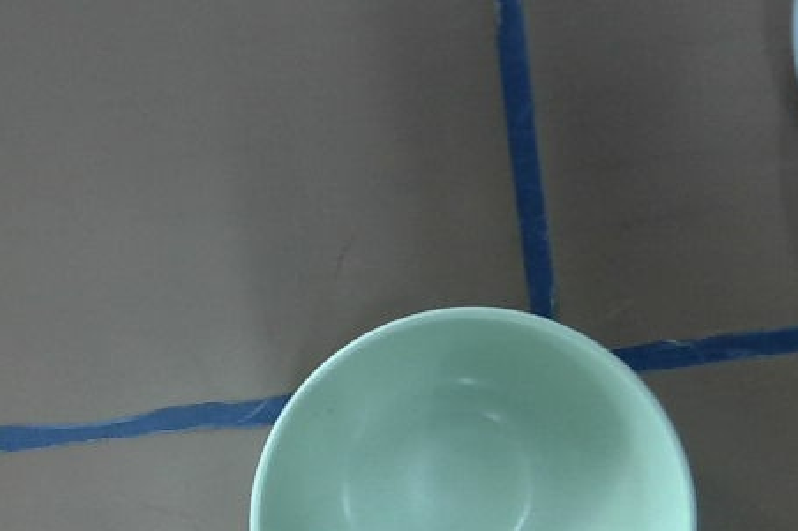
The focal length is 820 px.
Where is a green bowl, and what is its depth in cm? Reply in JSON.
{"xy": [474, 503], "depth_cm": 29.6}
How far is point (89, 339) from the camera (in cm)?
29.2
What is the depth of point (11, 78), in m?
0.28
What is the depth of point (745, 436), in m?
0.30
